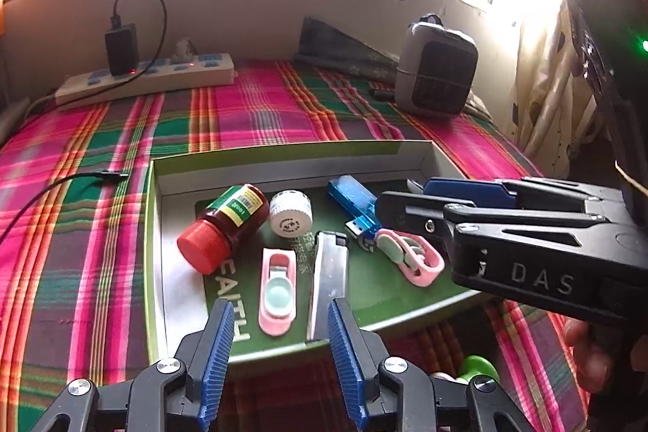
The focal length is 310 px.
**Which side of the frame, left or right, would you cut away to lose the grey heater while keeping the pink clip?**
right

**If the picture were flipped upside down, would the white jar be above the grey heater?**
yes

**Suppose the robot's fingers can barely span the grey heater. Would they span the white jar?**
yes

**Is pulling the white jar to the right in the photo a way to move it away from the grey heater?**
no

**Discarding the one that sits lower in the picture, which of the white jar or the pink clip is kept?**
the white jar

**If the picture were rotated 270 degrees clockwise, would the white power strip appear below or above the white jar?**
below

